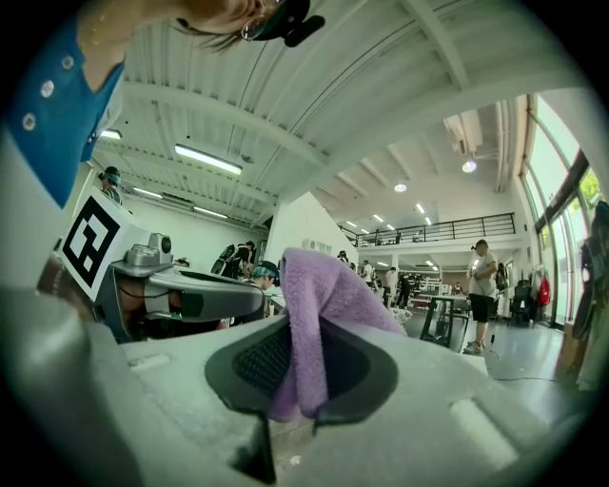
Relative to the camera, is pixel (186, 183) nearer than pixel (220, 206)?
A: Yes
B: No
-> A
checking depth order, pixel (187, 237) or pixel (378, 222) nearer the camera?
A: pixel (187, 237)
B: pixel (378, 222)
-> A
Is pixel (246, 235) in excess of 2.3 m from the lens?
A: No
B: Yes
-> B
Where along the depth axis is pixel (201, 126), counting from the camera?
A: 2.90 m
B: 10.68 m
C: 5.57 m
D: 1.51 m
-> D
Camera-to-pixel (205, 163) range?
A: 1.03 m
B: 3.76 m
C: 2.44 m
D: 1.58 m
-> C
